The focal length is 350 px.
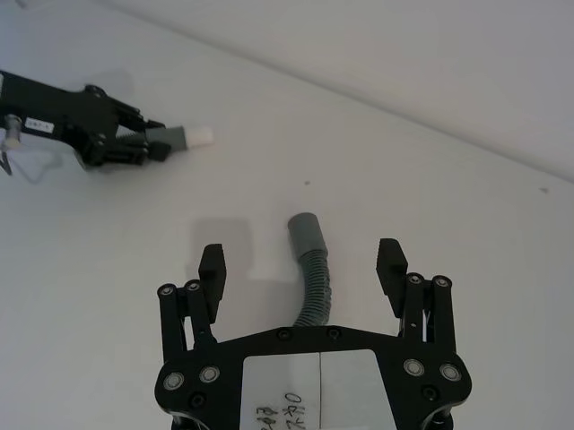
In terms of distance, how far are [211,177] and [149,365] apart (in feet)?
0.589

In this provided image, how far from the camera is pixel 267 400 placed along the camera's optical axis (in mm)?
96

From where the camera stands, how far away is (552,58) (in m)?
0.317

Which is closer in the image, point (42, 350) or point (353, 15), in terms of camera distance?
point (42, 350)

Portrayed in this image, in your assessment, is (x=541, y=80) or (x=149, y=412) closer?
(x=149, y=412)

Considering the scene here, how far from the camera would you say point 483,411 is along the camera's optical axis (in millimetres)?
249

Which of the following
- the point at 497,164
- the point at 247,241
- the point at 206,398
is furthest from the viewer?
the point at 497,164

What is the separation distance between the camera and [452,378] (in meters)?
0.102

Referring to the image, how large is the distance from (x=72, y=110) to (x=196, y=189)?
0.122 metres

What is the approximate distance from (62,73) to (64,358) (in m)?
0.344

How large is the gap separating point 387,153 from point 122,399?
0.330 metres

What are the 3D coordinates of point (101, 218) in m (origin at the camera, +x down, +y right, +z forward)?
(0.003, -0.172, 0.322)

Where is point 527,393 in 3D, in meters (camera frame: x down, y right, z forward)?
(0.134, 0.179, 0.262)

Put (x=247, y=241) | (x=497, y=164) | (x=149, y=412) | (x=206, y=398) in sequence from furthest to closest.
(x=497, y=164)
(x=247, y=241)
(x=149, y=412)
(x=206, y=398)

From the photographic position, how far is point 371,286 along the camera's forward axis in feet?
0.979

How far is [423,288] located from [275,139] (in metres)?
0.275

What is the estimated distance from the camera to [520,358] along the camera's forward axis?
275 millimetres

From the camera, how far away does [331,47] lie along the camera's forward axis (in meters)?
0.394

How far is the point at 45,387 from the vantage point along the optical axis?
0.809 ft

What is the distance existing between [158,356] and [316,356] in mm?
196

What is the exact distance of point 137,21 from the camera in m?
0.481

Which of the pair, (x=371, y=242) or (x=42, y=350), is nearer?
(x=42, y=350)

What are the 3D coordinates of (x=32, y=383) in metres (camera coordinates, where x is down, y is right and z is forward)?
(0.120, -0.181, 0.247)
